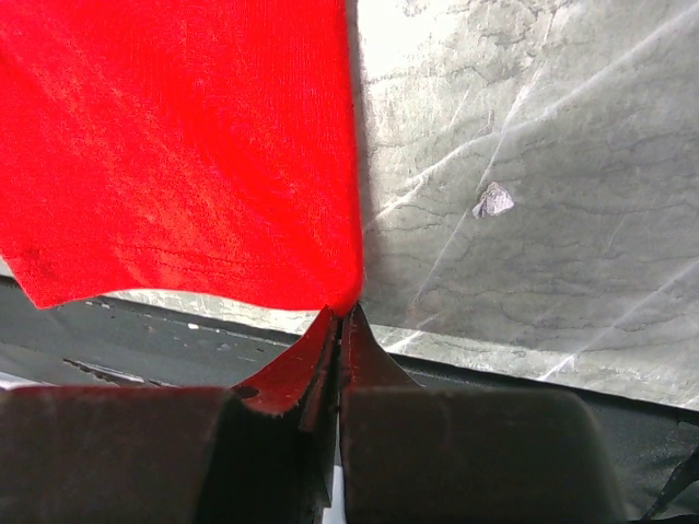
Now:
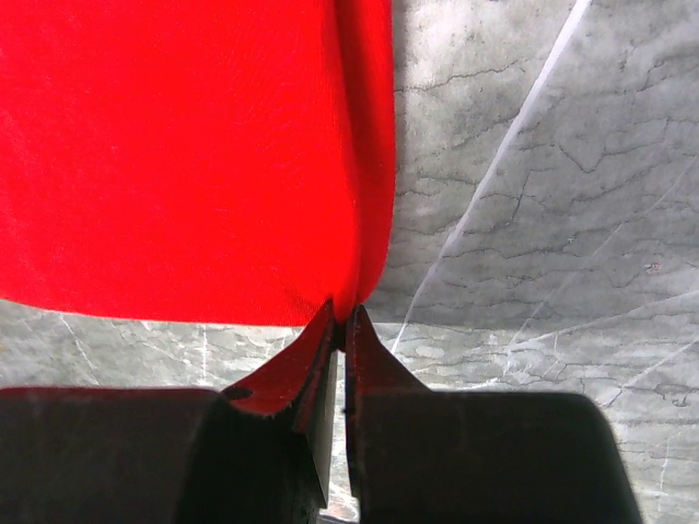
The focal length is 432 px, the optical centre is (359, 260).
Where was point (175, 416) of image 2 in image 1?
on the gripper
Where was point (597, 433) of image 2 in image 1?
on the gripper
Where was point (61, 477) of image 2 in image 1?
on the gripper
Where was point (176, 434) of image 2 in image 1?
on the gripper
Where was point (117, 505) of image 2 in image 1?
on the gripper
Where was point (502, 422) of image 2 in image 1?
on the gripper
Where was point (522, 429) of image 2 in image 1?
on the gripper
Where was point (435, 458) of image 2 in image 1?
on the gripper
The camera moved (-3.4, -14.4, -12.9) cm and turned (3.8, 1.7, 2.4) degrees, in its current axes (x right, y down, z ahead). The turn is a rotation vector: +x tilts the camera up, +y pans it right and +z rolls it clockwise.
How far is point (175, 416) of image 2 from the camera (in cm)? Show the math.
In image 1: it moves with the camera, so can't triangulate
Depth by eye ≈ 3.3 cm
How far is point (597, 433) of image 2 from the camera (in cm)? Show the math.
In image 1: it moves with the camera, so can't triangulate
Depth by eye ≈ 3.2 cm
